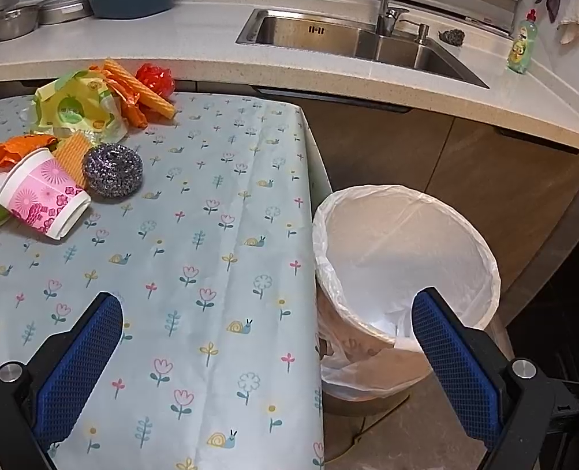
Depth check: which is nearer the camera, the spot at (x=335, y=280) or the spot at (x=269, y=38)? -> spot at (x=335, y=280)
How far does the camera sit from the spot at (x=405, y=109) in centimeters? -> 61.5
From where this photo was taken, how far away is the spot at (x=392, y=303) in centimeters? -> 59.6
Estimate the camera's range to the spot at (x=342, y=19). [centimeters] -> 95.0
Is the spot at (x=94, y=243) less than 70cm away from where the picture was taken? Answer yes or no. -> yes
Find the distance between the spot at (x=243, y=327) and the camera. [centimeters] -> 29.1
